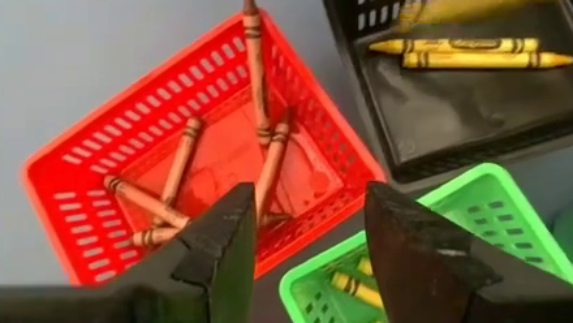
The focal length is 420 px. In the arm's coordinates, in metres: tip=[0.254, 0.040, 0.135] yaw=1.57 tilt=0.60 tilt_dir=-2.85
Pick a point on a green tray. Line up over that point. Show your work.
Green tray: pixel (332, 313)
Going straight down, the gripper lands at: (331, 209)
Gap right in the image ≈ -0.004 m
Gap up in the image ≈ -0.053 m
Image right, in the arm's axes = (cos(yaw), sin(yaw)) = (cos(1.57), sin(1.57)) = (0.001, 1.000)
Image up, in the arm's axes = (-sin(yaw), cos(yaw)) = (-1.000, 0.001)
Move = gap right × image right + gap up × image up = -0.004 × (0.001, 1.000) + (-0.053) × (-1.000, 0.001) = (0.053, -0.004) m
Goal = tip + move = (0.254, 0.040) + (0.053, -0.004) = (0.307, 0.036) m
Length of the move = √(0.053² + (-0.004)²) = 0.053 m
Lined up before moving (within 0.02 m)? 0.053 ≥ 0.02, so no
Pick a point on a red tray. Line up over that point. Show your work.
Red tray: pixel (210, 179)
Going straight down, the gripper lands at: (331, 209)
Gap right in the image ≈ -0.075 m
Gap up in the image ≈ 0.020 m
Image right, in the arm's axes = (cos(yaw), sin(yaw)) = (cos(1.57), sin(1.57)) = (0.001, 1.000)
Image up, in the arm's axes = (-sin(yaw), cos(yaw)) = (-1.000, 0.001)
Move = gap right × image right + gap up × image up = -0.075 × (0.001, 1.000) + 0.020 × (-1.000, 0.001) = (-0.020, -0.075) m
Goal = tip + move = (0.254, 0.040) + (-0.020, -0.075) = (0.234, -0.035) m
Length of the move = √((-0.020)² + (-0.075)²) = 0.078 m
Lined up before moving (within 0.02 m)? 0.078 ≥ 0.02, so no
